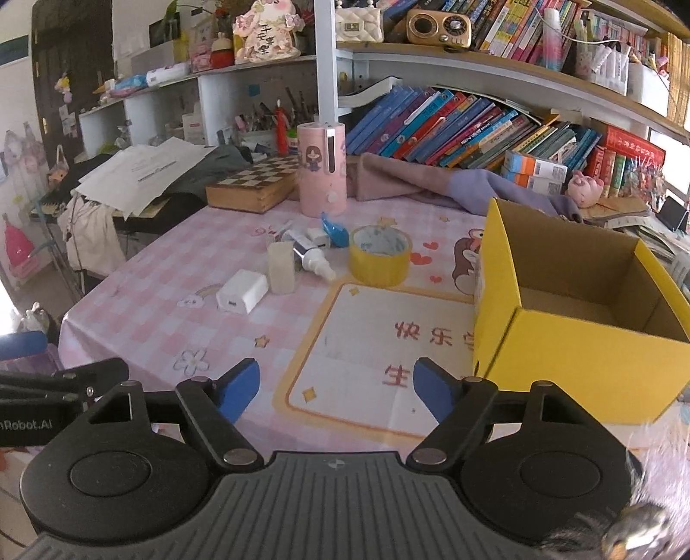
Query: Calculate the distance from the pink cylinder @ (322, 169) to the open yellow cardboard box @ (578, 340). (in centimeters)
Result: 44.9
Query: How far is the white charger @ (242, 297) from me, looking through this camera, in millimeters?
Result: 350
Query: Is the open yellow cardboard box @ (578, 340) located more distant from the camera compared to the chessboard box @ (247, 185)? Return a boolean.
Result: false
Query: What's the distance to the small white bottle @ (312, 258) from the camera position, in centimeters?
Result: 41.1
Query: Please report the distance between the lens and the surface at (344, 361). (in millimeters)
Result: 308
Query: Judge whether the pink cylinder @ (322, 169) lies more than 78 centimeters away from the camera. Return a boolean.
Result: false
